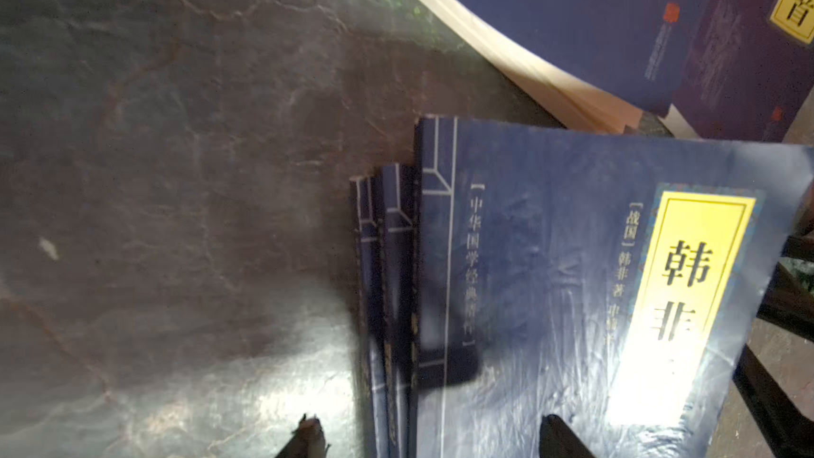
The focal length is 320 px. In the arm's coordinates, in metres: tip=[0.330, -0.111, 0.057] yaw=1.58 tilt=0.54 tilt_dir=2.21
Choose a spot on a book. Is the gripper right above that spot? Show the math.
Book: at (599, 248)
Where the gripper would land: (419, 411)
Offset right in the image ≈ 0.065 m
Offset up in the image ≈ 0.047 m
Image right, in the arm's axes = (cos(yaw), sin(yaw)) = (cos(1.58), sin(1.58)) = (-0.009, 1.000)
Image up, in the arm's axes = (-sin(yaw), cos(yaw)) = (-1.000, -0.009)
Move = offset right × image right + offset up × image up = 0.065 × (-0.009, 1.000) + 0.047 × (-1.000, -0.009) = (-0.048, 0.065) m
Target = tip + move = (0.330, -0.111) + (-0.048, 0.065) = (0.282, -0.046) m
Length of the move = √((-0.048)² + 0.065²) = 0.081 m
Lined up (within 0.02 m)? 0.081 ≥ 0.02, so no
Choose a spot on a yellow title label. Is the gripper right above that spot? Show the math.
Yellow title label: at (700, 223)
Where the gripper would land: (419, 411)
Offset right in the image ≈ 0.101 m
Offset up in the image ≈ 0.056 m
Image right, in the arm's axes = (cos(yaw), sin(yaw)) = (cos(1.58), sin(1.58)) = (-0.009, 1.000)
Image up, in the arm's axes = (-sin(yaw), cos(yaw)) = (-1.000, -0.009)
Move = offset right × image right + offset up × image up = 0.101 × (-0.009, 1.000) + 0.056 × (-1.000, -0.009) = (-0.057, 0.100) m
Target = tip + move = (0.330, -0.111) + (-0.057, 0.100) = (0.273, -0.011) m
Length of the move = √((-0.057)² + 0.100²) = 0.115 m
Lined up (within 0.02 m)? 0.115 ≥ 0.02, so no
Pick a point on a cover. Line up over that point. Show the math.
Cover: at (776, 19)
Where the gripper would land: (419, 411)
Offset right in the image ≈ 0.245 m
Offset up in the image ≈ 0.165 m
Image right, in the arm's axes = (cos(yaw), sin(yaw)) = (cos(1.58), sin(1.58)) = (-0.009, 1.000)
Image up, in the arm's axes = (-sin(yaw), cos(yaw)) = (-1.000, -0.009)
Move = offset right × image right + offset up × image up = 0.245 × (-0.009, 1.000) + 0.165 × (-1.000, -0.009) = (-0.167, 0.244) m
Target = tip + move = (0.330, -0.111) + (-0.167, 0.244) = (0.163, 0.133) m
Length of the move = √((-0.167)² + 0.244²) = 0.296 m
Lined up already (within 0.02 m)? 0.296 ≥ 0.02, so no
